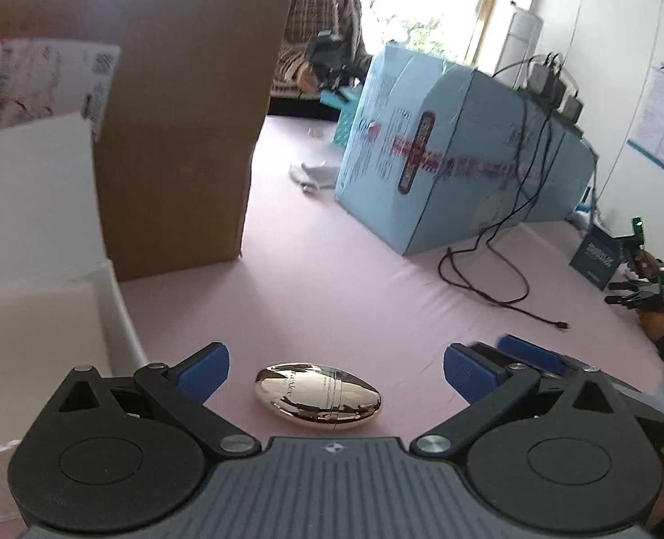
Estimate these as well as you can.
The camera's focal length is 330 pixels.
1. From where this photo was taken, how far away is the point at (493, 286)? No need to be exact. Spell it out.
forty-eight centimetres
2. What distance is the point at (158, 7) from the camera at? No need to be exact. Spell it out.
sixteen centimetres
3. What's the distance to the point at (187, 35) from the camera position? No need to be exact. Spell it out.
nineteen centimetres
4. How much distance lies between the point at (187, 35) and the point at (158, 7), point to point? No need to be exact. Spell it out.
four centimetres
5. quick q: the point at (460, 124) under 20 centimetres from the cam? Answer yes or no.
no
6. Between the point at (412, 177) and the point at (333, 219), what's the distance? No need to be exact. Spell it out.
fourteen centimetres
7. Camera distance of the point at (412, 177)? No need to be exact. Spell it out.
forty-three centimetres
